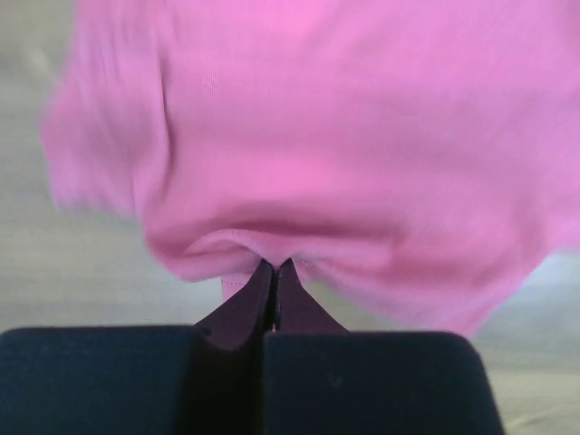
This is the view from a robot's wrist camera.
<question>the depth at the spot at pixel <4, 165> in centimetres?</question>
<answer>19.8</answer>
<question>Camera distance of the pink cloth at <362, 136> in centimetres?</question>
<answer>18.1</answer>
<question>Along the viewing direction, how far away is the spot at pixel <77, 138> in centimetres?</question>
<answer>18.7</answer>
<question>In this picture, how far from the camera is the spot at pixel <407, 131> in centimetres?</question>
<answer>17.9</answer>
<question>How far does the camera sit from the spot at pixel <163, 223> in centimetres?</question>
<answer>19.3</answer>
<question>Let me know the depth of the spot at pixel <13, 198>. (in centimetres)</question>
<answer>20.2</answer>
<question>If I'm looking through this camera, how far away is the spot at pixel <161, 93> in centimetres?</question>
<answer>17.9</answer>
